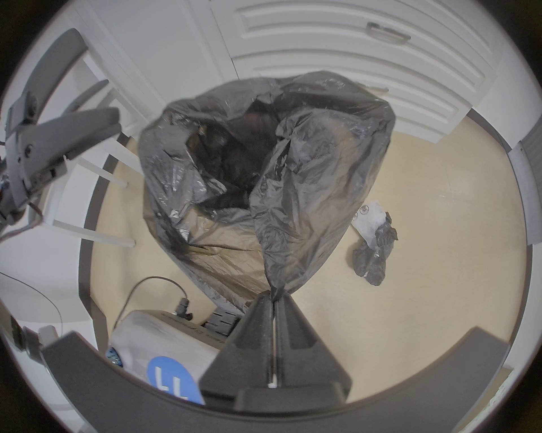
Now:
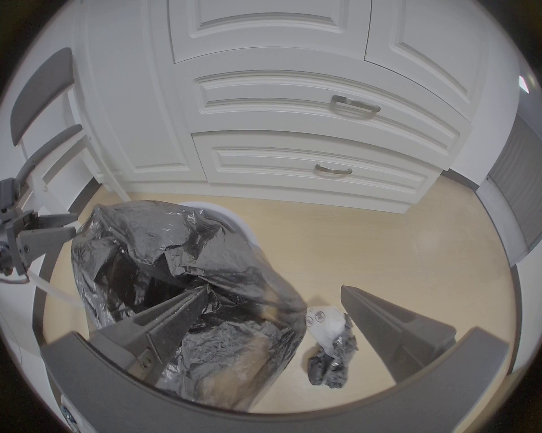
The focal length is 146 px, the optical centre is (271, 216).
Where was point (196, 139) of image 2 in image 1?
[236, 63]
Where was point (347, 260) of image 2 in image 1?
[384, 172]
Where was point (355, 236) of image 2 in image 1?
[391, 153]
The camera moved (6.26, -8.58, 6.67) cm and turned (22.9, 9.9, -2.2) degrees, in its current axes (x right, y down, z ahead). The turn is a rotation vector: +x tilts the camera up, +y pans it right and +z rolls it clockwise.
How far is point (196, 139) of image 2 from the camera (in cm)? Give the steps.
In image 1: (236, 63)
Lens distortion: too large to triangulate
Depth ≈ 35.0 cm
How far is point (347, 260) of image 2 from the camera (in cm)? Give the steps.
In image 1: (384, 172)
Lens distortion: too large to triangulate
Depth ≈ 40.0 cm
